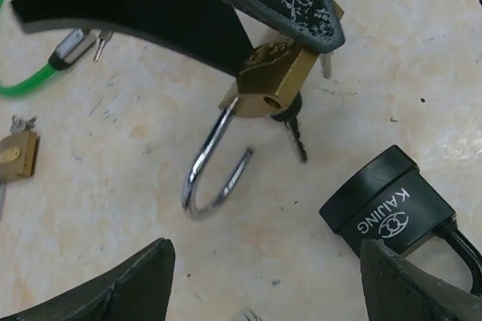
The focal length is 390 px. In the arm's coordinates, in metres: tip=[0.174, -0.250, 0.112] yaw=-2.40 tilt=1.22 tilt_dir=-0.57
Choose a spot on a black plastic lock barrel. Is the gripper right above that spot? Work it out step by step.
Black plastic lock barrel: pixel (387, 207)
Where the gripper would land: (360, 270)
Gap right in the picture ~ 0.026 m
Gap up in the picture ~ 0.029 m
Picture right, in the arm's axes = (cos(yaw), sin(yaw)) = (cos(-2.40), sin(-2.40)) = (-0.737, -0.675)
Picture up, in the arm's axes = (-sin(yaw), cos(yaw)) = (0.675, -0.737)
Move = gap right * picture right + gap up * picture up = 0.026 * (-0.737, -0.675) + 0.029 * (0.675, -0.737) = (0.000, -0.039) m
New position = tip + move = (0.174, -0.250) + (0.000, -0.039) = (0.174, -0.289) m
Distance to move = sqrt(0.000**2 + (-0.039)**2) = 0.039 m
Lined up (within 0.02 m)? 0.039 >= 0.02, so no
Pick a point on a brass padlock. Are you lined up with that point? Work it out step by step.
Brass padlock: pixel (15, 155)
Where the gripper would land: (360, 270)
Gap right in the picture ~ -0.366 m
Gap up in the picture ~ 0.138 m
Picture right, in the arm's axes = (cos(yaw), sin(yaw)) = (cos(-2.40), sin(-2.40)) = (-0.737, -0.675)
Picture up, in the arm's axes = (-sin(yaw), cos(yaw)) = (0.675, -0.737)
Move = gap right * picture right + gap up * picture up = -0.366 * (-0.737, -0.675) + 0.138 * (0.675, -0.737) = (0.363, 0.145) m
New position = tip + move = (0.174, -0.250) + (0.363, 0.145) = (0.537, -0.105) m
Distance to move = sqrt(0.363**2 + 0.145**2) = 0.391 m
Lined up (within 0.02 m)? 0.391 >= 0.02, so no
